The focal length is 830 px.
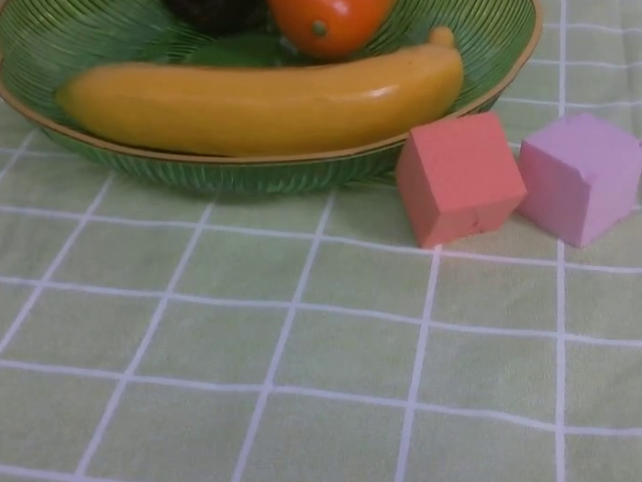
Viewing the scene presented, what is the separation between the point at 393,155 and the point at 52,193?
145mm

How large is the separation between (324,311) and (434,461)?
0.07m

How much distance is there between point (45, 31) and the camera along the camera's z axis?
16.46 inches

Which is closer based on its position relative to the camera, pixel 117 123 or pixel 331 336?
pixel 331 336

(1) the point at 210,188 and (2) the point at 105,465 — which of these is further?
(1) the point at 210,188

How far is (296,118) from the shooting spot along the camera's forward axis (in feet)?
1.13

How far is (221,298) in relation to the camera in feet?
1.01

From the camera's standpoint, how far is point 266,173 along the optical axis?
1.057ft

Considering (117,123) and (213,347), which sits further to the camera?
(117,123)

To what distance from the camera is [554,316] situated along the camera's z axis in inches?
11.45

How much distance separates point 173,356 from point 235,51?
0.692ft

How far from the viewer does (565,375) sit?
0.27m

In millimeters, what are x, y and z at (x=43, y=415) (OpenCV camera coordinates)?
(-88, 56, 272)

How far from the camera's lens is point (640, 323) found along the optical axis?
0.938 feet

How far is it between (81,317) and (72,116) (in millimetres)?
106

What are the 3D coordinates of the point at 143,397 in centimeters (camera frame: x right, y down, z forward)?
(-5.8, 5.1, 27.5)

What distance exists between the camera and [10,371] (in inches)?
11.32

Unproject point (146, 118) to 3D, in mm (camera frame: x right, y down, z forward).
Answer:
(-71, -50, 352)

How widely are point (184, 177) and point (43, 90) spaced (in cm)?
10.7

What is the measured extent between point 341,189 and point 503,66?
0.314 ft

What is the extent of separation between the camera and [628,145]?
0.31 meters
